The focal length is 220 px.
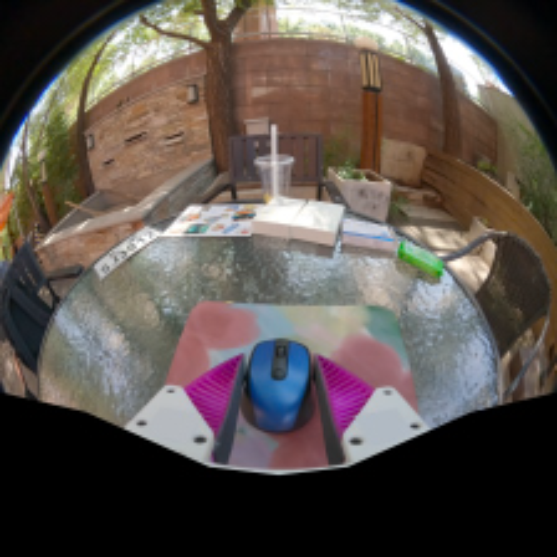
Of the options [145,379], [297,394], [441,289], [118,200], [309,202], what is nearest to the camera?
[297,394]

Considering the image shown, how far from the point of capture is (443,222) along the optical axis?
6.675 feet

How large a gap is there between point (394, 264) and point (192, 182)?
232.0cm

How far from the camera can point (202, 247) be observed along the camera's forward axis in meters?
0.37

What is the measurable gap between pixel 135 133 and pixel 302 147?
3127mm

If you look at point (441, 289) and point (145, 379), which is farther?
point (441, 289)

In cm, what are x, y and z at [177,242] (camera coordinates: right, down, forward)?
(-19.9, -7.0, 39.4)

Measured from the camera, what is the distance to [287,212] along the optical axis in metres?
0.40

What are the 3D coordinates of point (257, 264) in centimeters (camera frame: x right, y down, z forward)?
(-3.3, -2.0, 32.9)

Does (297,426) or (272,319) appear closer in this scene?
(297,426)

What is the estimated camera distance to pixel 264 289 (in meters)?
0.29

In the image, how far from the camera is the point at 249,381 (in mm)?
151

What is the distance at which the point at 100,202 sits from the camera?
2859 millimetres

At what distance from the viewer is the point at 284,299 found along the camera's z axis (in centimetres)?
27.3

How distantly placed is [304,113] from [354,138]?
0.82 metres

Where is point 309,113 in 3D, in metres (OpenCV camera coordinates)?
(0.433, -2.326, 2.393)

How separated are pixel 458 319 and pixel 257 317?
0.924ft

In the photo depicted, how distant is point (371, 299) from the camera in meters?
0.26

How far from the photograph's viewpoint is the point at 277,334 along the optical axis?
0.23m

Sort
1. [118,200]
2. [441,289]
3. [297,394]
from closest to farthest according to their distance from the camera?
[297,394]
[441,289]
[118,200]

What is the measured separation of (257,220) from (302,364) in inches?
11.14

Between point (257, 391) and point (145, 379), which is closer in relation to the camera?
point (257, 391)

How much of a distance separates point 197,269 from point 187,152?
308.9 centimetres
